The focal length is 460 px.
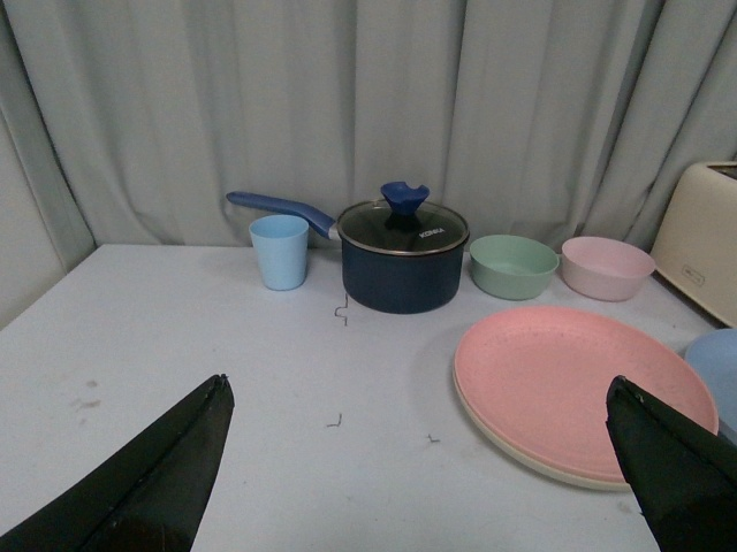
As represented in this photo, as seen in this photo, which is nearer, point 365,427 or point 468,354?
point 365,427

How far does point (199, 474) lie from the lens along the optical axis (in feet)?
0.282

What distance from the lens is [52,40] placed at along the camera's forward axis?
20.89 inches

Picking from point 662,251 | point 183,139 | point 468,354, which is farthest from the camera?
point 662,251

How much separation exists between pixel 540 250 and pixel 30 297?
2.264 feet

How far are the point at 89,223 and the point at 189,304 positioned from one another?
0.249m

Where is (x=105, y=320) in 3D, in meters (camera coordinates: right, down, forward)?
(-0.323, 0.046, 0.560)

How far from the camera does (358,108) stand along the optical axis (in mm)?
579

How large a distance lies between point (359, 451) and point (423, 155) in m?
0.399

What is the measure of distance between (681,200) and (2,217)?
34.02 inches

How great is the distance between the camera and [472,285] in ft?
2.101

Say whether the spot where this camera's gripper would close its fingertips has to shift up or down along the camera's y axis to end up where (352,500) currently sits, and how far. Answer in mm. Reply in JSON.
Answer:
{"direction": "down", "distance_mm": 148}

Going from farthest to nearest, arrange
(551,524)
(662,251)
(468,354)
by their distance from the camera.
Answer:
(662,251)
(468,354)
(551,524)

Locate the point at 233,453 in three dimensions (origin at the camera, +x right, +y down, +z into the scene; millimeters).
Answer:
(-116, 147, 392)

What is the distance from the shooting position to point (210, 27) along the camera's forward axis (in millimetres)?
538

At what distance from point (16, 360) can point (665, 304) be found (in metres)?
0.790

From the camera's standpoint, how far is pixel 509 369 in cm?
47.6

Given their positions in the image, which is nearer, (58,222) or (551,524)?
(551,524)

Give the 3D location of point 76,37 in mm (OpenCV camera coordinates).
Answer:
(-342, -288, 534)

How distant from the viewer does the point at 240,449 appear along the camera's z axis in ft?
1.300

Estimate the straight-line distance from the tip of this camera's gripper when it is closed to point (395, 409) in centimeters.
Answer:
34.9

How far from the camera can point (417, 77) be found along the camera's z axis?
0.560 metres

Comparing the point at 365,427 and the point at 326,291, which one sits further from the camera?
the point at 326,291

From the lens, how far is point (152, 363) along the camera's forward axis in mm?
493

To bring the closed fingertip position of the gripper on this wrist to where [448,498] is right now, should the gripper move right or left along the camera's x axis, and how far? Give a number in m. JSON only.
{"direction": "right", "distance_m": 0.054}

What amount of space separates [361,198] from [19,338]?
0.453 m

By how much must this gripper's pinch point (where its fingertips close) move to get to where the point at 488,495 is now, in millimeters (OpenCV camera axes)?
(86, 146, 258)
